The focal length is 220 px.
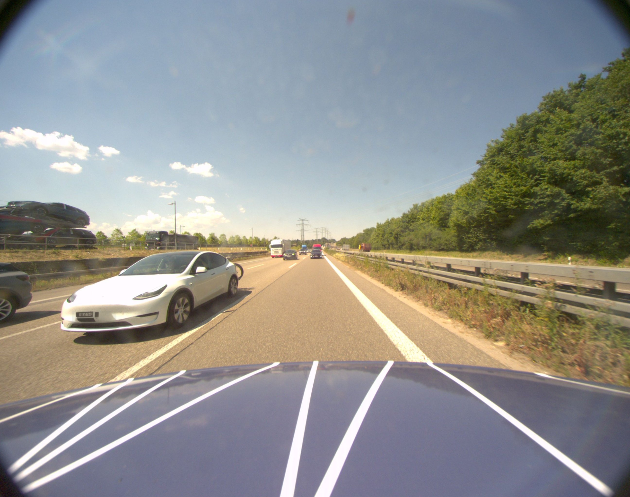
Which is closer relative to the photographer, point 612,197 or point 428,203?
point 612,197

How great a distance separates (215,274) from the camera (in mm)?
6449

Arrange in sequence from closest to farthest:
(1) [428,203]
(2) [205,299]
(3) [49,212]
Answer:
(2) [205,299], (3) [49,212], (1) [428,203]

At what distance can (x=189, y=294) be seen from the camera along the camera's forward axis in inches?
194

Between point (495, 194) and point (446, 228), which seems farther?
point (446, 228)

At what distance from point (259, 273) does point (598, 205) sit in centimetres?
2811

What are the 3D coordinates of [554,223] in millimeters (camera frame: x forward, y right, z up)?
(23690, 25454, 2894)

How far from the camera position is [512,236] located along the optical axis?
30242mm

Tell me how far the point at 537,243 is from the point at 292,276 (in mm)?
31503

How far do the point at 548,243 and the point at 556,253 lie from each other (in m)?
1.64

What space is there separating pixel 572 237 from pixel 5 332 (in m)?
38.5

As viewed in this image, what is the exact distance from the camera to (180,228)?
52.2 m

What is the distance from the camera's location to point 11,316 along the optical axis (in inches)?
217

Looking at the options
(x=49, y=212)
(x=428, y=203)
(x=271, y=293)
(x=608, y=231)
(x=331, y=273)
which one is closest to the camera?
(x=271, y=293)

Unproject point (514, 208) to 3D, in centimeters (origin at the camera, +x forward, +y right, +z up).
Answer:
(2587, 2315, 497)

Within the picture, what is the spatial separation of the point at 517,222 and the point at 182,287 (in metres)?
37.3

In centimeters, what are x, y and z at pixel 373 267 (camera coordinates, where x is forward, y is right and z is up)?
(1390, 363, -103)

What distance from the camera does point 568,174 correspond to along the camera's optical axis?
20.1m

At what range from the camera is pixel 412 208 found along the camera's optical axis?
75.3m

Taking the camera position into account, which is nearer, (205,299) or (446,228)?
(205,299)

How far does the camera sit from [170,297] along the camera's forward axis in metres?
4.36

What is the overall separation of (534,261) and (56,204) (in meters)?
47.2

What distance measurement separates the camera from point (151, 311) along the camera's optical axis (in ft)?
13.3
